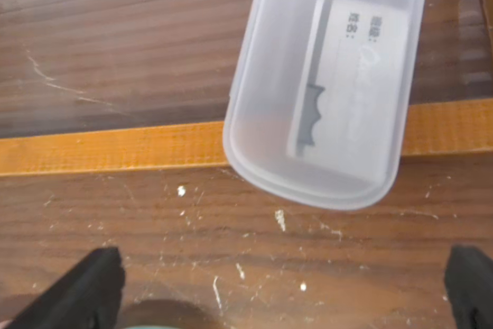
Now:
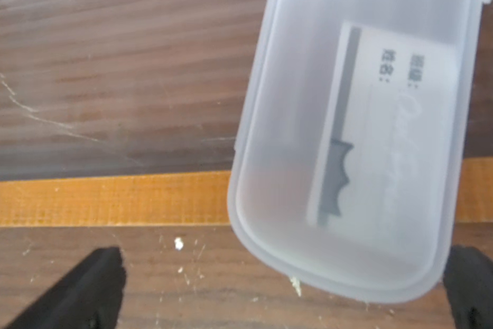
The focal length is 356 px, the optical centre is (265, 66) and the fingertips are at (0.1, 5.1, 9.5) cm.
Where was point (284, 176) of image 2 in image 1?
[269, 116]
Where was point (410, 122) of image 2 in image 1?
[369, 69]
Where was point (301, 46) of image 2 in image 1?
[286, 12]
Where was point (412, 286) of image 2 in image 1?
[369, 194]
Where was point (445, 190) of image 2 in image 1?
[395, 120]
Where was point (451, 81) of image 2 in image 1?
[402, 36]
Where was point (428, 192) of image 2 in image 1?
[382, 123]
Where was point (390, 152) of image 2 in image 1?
[353, 92]
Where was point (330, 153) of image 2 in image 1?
[306, 95]
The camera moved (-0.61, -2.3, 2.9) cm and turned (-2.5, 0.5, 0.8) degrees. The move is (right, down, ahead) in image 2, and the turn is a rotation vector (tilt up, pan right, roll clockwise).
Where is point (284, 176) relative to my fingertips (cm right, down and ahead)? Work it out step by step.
Match in image 1: (269, 116)
Lens distortion: small
Corrected for the turn = (269, 116) rotated by (2.5, -0.5, -0.8) degrees = (266, 100)
Disparity in y = 100 - 176 = -76 px
Pixels from centre = 100 - 66 = 34 px
Depth = (focal length × move down - pixels from centre × move ahead) / disparity = (356 × (-2.3) - 34 × 2.9) / (-76) = (-818.8 - 98.6) / (-76) = -917.4 / (-76) = 12.1 cm
Right of the camera ≈ 0.6 cm
Down from the camera ≈ 3.5 cm
Offset = (right, down, depth) - fingertips = (0.6, 3.5, 12.1) - (0.1, 5.1, 9.5) = (0.5, -1.6, 2.6) cm
Between the fingers? no
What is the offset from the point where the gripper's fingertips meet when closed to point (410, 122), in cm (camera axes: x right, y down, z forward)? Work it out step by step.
Match in image 1: (369, 69)
Lens distortion: small
Corrected for the turn = (369, 69) rotated by (2.5, -0.5, -0.8) degrees = (366, 52)
Disparity in y = 52 - 122 = -70 px
Pixels from centre = 52 - 66 = -14 px
Depth = (focal length × move down - pixels from centre × move ahead) / disparity = (356 × (-2.3) - (-14) × 2.9) / (-70) = (-818.8 - (-40.6)) / (-70) = -778.2 / (-70) = 11.1 cm
Right of the camera = (x - centre x) × depth / focal length = (410 - 265) × 11.1 / 356 = 4.5 cm
Down from the camera = (y - centre y) × depth / focal length = (122 - 66) × 11.1 / 356 = 1.7 cm
Offset = (right, down, depth) - fingertips = (4.5, 1.7, 11.1) - (0.1, 5.1, 9.5) = (4.4, -3.4, 1.6) cm
Between the fingers? no
